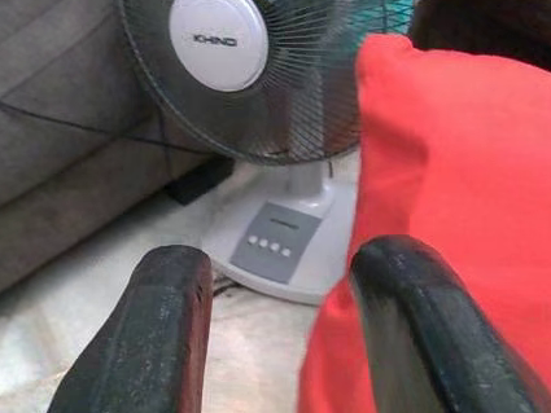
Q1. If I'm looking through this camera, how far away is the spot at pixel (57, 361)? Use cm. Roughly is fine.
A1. 67 cm

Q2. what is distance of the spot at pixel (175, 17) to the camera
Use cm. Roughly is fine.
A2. 48 cm

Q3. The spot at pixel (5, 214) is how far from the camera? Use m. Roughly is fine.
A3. 0.61 m

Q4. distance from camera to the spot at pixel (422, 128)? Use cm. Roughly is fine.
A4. 27 cm

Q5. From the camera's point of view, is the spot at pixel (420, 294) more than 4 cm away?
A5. yes

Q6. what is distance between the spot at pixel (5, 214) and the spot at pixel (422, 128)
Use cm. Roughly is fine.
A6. 52 cm

